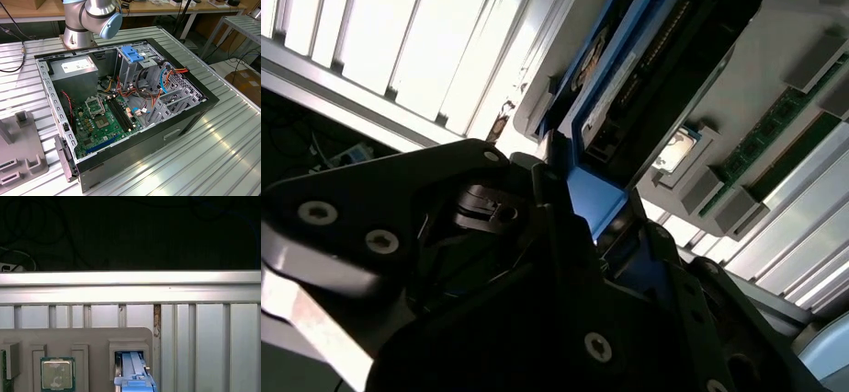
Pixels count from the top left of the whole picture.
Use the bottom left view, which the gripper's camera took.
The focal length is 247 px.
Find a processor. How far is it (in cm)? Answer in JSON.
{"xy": [56, 376], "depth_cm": 26.1}
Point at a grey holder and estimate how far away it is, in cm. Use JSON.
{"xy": [95, 341], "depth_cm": 27.3}
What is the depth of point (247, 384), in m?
0.285
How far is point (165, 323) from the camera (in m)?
0.283
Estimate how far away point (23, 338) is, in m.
0.271
